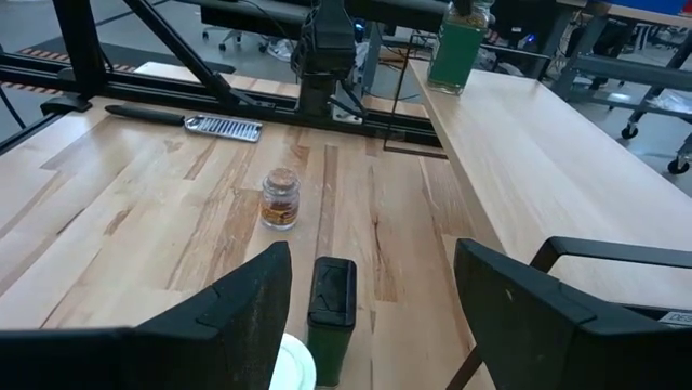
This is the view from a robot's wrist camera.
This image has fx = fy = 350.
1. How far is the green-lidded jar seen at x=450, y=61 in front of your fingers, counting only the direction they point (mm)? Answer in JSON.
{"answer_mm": 318}
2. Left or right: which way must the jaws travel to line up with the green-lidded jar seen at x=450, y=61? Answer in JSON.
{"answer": "right"}
